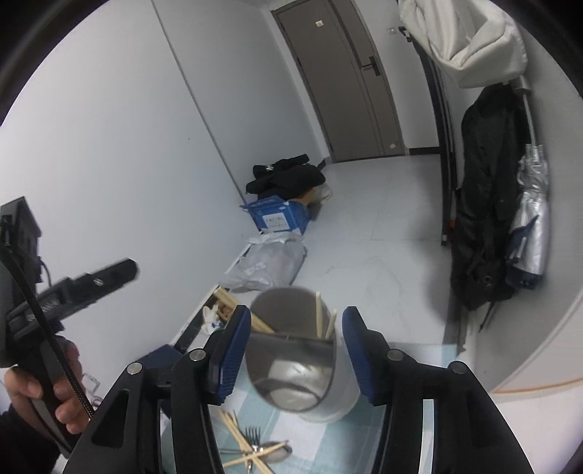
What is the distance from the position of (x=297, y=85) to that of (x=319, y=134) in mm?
626

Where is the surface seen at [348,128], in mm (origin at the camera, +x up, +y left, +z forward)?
(1346, -535, 2109)

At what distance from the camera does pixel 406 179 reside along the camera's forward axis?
1.602 meters

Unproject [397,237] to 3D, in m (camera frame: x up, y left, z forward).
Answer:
(0.085, -0.533, 1.133)

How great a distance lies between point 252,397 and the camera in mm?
318

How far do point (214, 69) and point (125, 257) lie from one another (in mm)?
1301

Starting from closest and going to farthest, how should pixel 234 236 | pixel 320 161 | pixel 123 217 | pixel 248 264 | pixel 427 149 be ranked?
pixel 123 217, pixel 248 264, pixel 234 236, pixel 427 149, pixel 320 161

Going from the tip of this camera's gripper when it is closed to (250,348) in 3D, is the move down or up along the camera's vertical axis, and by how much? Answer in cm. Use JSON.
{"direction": "down", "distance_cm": 7.4}

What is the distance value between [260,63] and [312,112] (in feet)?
2.729

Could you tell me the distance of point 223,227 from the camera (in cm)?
125.8

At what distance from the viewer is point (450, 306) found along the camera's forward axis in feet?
2.298

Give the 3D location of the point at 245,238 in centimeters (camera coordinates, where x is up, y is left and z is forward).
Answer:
(9.8, 34.3, 141.0)

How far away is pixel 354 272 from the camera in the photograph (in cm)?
105.8

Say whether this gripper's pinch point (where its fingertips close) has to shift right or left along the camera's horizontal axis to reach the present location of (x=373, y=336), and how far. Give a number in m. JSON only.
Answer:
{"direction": "right", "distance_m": 0.033}

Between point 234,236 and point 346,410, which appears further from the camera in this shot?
point 234,236

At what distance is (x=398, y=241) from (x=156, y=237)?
3.992ft

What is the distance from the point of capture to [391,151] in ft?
6.813

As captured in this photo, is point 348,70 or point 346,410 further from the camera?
point 348,70

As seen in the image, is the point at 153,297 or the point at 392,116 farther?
the point at 392,116

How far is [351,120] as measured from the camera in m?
2.033

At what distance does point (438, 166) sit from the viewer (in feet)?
5.309

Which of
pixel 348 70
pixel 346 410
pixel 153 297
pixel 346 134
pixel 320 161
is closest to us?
pixel 346 410

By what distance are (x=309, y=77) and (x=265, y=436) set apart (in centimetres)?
266.4

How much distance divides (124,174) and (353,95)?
2119mm

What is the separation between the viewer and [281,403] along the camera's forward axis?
0.207m

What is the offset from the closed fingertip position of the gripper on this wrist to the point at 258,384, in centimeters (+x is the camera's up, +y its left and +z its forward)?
(-11.4, 4.7, 9.4)

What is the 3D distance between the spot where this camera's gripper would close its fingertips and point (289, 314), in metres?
0.118
